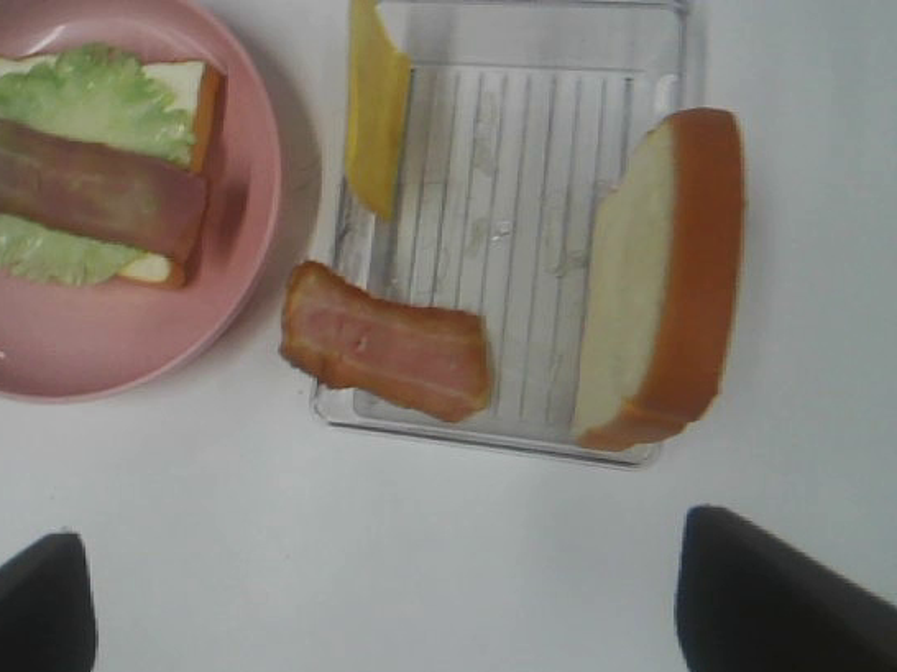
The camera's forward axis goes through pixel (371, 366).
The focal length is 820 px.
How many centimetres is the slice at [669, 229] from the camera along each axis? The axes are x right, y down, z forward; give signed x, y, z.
(8.1, -3.7, 22.5)

